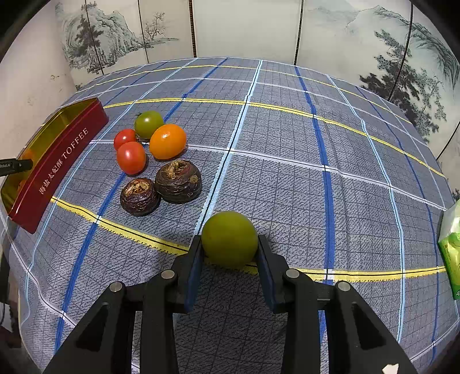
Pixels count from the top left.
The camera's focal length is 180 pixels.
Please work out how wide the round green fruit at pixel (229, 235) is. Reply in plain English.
The round green fruit at pixel (229, 235): about 3.4 centimeters.
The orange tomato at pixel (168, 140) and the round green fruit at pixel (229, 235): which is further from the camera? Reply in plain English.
Probably the orange tomato.
